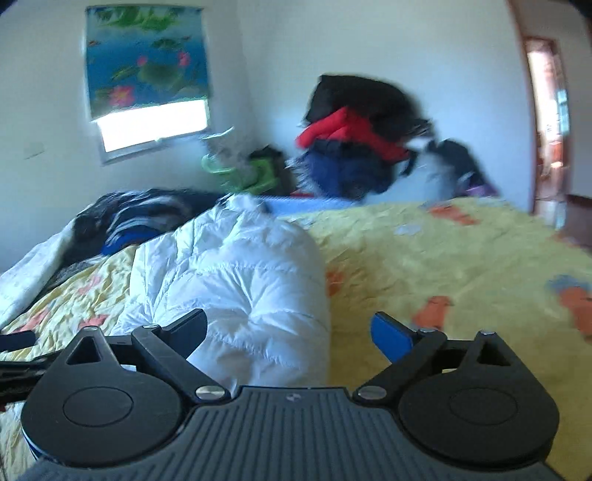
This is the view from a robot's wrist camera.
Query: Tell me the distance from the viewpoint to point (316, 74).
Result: about 2.07 m
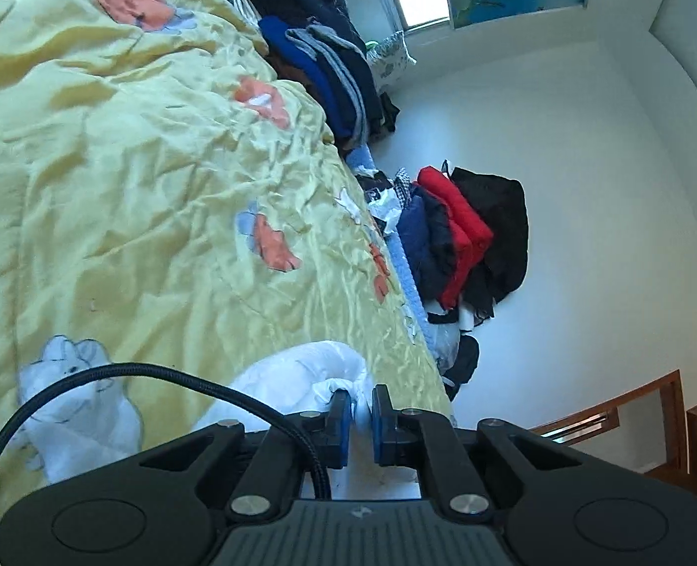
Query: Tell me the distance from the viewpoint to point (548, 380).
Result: about 2.11 m
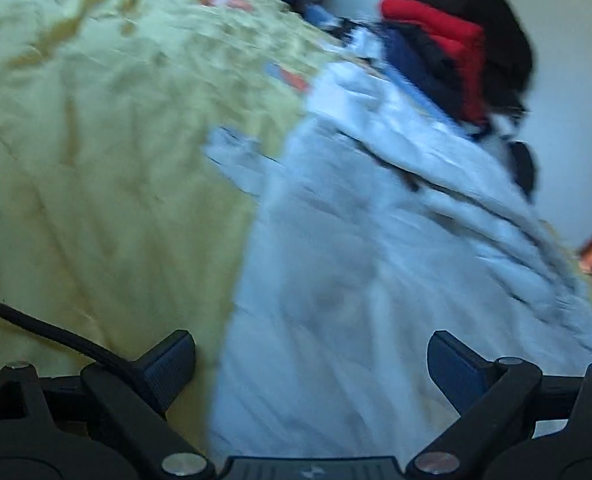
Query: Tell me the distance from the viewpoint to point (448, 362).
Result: about 0.12 m
